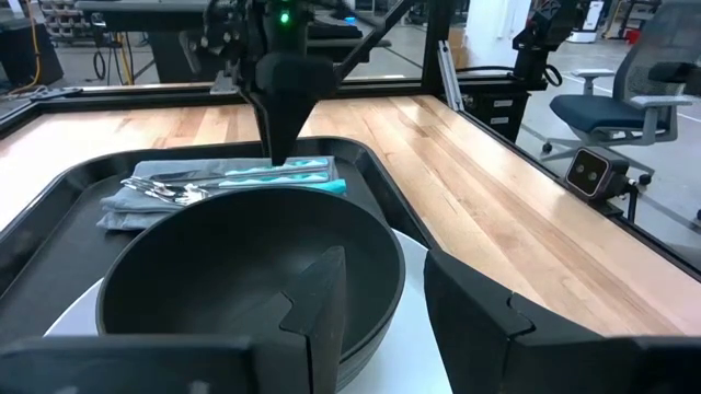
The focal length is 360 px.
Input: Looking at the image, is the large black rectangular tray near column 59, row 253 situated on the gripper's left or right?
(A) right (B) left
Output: B
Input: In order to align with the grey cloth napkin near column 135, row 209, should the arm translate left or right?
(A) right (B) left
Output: B
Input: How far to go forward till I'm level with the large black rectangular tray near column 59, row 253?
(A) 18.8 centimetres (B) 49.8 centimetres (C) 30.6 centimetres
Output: A
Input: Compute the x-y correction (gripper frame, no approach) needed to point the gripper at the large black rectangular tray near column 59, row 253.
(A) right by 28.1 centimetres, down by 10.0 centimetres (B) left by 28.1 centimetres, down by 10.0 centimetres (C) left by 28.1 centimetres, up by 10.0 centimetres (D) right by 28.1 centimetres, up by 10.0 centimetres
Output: B
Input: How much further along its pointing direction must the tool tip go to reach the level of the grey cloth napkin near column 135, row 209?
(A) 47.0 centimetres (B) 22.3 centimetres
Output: B
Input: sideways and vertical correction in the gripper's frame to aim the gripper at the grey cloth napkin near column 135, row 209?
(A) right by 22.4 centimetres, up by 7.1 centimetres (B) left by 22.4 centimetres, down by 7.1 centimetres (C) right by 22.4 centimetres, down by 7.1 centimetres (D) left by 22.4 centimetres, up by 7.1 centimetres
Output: B
